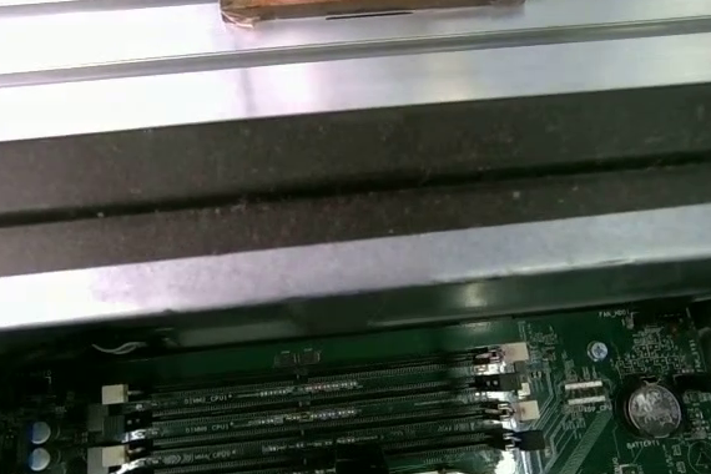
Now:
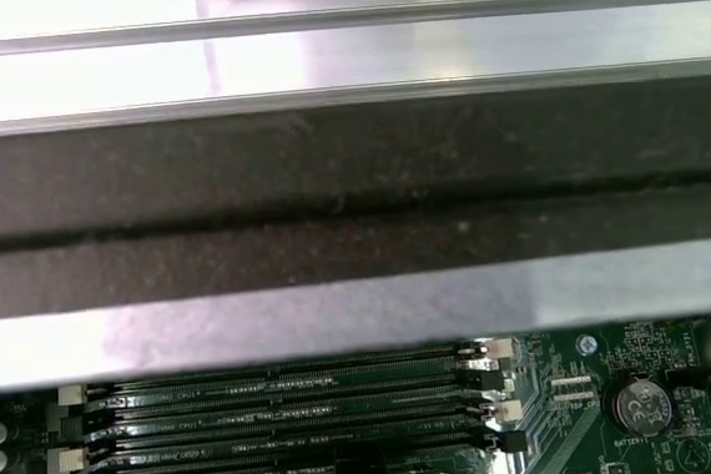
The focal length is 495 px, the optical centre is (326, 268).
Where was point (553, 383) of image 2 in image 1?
[566, 387]
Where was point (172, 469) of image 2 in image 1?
[205, 468]
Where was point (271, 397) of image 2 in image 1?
[299, 399]
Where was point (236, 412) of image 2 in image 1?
[266, 413]
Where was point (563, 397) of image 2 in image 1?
[576, 401]
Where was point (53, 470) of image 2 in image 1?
[93, 468]
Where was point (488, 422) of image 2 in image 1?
[506, 422]
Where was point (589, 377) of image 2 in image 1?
[601, 382]
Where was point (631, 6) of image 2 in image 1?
[629, 39]
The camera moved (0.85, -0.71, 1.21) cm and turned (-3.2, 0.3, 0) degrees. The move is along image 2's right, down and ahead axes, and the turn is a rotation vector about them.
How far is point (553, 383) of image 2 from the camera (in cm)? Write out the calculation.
Match in image 1: (566, 387)
Lens distortion: small
Without the rotation = (566, 387) rotated by (3.2, -0.3, 0) degrees = (560, 358)
Shift in y = 358 - 383 = -25 px
Pixels from centre = 358 - 268 = 90 px
Depth = (focal length * move down - pixels from centre * move ahead) / shift = (495 * (-0.71) - 90 * 1.21) / (-25) = (-351.45 - 108.9) / (-25) = -460.35 / (-25) = 18.4 cm
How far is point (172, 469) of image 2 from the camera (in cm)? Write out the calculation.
Match in image 1: (205, 468)
Lens distortion: small
Without the rotation = (205, 468) rotated by (3.2, -0.3, 0) degrees = (205, 437)
Shift in x = 205 - 172 = 33 px
Pixels from centre = 205 - 326 = -121 px
Depth = (focal length * move right - pixels from centre * move ahead) / shift = (495 * 0.85 - (-121) * 1.21) / 33 = (420.75 - (-146.41)) / 33 = 567.16 / 33 = 17.2 cm
